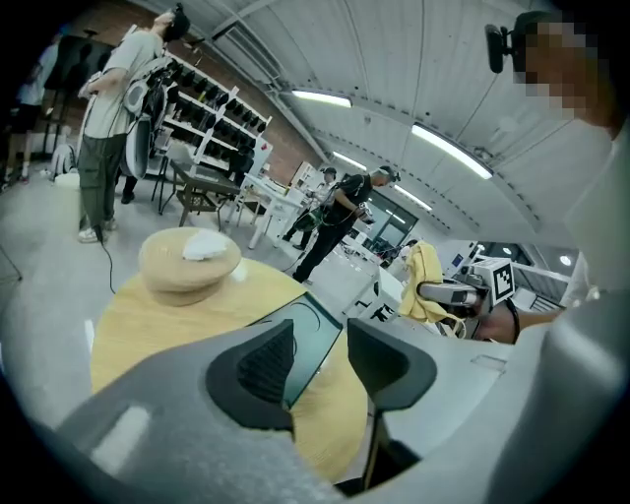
depth of the box near 310,339
A: 1.7 ft
B: 3.0 ft
C: 5.2 ft
D: 0.9 ft
Answer:
D: 0.9 ft
Say the depth of the surface at 208,315.
A: 1.3 ft
B: 0.8 ft
C: 1.9 ft
D: 2.8 ft
Answer:
B: 0.8 ft
Which one is closer up, the surface at 360,306 or the surface at 423,256?
A: the surface at 360,306
B: the surface at 423,256
Answer:
B: the surface at 423,256
Check which of the surface at 281,247 and the surface at 331,197 is farther from the camera.
A: the surface at 331,197
B: the surface at 281,247
Answer:
B: the surface at 281,247
